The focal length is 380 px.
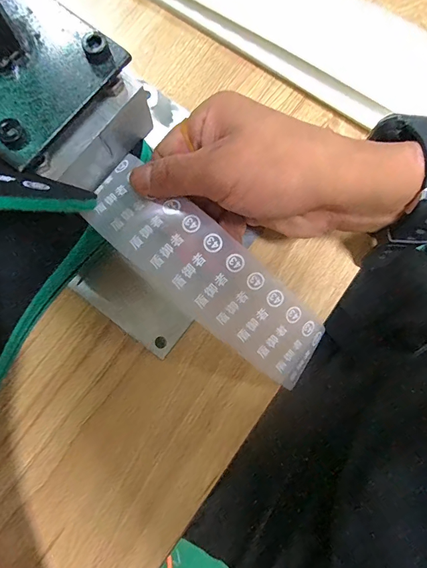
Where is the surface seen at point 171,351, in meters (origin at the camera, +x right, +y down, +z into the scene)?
(-0.026, 0.041, 0.231)

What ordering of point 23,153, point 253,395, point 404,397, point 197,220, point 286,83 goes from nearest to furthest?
1. point 23,153
2. point 197,220
3. point 253,395
4. point 286,83
5. point 404,397

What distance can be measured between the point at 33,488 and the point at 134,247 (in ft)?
0.488

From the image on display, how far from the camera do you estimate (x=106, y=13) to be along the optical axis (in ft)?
0.917

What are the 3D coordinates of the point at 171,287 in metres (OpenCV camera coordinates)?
(-0.022, 0.002, 0.203)

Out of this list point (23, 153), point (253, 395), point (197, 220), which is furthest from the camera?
point (253, 395)

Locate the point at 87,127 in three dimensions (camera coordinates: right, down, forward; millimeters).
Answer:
(-67, -83, 199)

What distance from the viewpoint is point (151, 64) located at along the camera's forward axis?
10.62 inches

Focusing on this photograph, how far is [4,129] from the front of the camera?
166 millimetres

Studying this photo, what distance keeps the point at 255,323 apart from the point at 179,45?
0.210m

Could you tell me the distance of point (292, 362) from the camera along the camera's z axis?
0.746 ft

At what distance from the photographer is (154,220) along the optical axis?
206 millimetres

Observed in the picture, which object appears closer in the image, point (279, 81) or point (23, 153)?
point (23, 153)

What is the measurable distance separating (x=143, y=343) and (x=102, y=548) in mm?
116

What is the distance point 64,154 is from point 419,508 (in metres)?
0.360

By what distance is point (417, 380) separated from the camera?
0.355 meters

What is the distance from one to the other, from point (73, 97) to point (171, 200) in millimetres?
67

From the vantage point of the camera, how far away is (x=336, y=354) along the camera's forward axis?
39.9 cm

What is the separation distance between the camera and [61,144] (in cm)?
19.7

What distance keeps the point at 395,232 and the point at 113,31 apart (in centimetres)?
24.5

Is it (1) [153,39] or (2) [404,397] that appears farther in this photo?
(2) [404,397]

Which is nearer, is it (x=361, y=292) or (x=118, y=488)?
(x=118, y=488)

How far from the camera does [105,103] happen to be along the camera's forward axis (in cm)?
20.1
